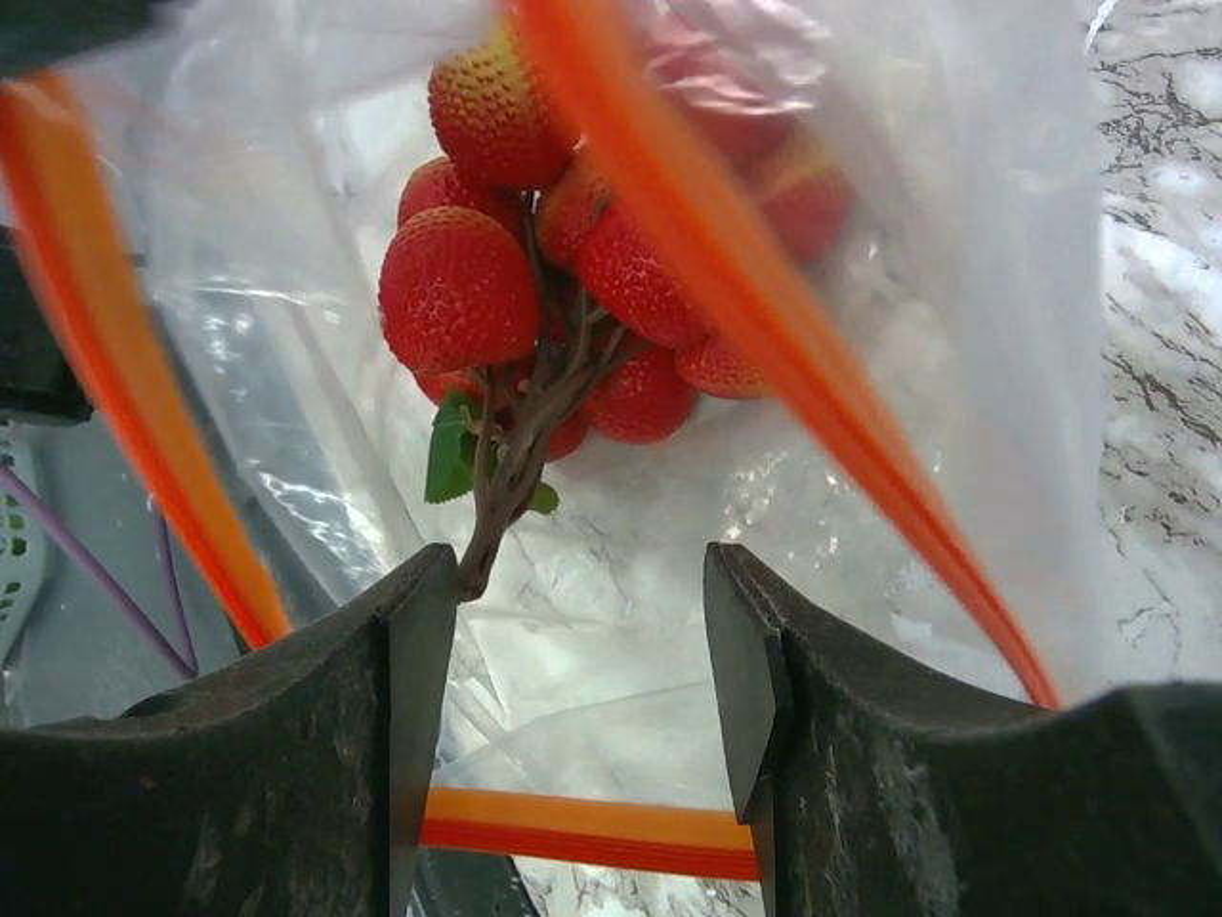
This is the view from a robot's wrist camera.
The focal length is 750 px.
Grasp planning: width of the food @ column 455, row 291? around 3.7 centimetres
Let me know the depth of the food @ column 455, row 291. around 17.7 centimetres
